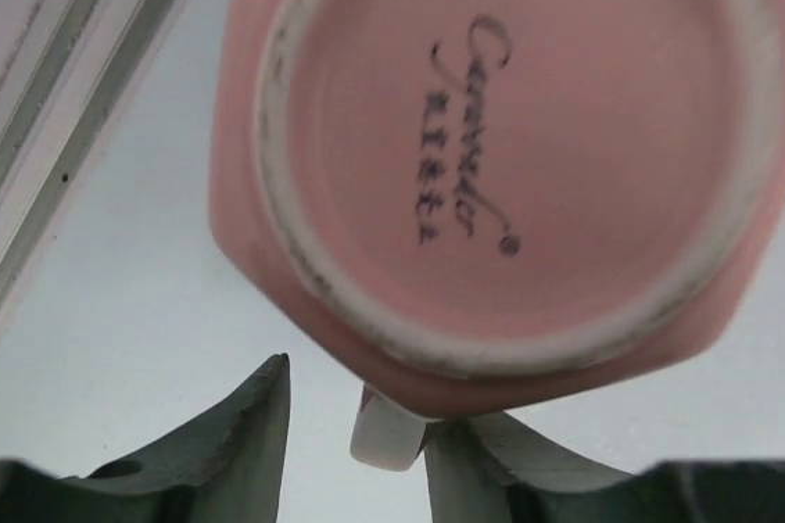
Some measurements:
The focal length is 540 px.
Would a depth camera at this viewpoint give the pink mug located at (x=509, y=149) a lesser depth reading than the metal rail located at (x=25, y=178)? Yes.
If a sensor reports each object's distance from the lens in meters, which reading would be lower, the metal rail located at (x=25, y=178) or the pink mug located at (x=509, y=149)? The pink mug.
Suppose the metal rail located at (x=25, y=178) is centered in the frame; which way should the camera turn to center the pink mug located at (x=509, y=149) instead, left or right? Right.
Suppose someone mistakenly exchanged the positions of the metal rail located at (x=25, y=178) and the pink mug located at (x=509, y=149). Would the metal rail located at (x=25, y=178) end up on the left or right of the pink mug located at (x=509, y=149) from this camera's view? Right.
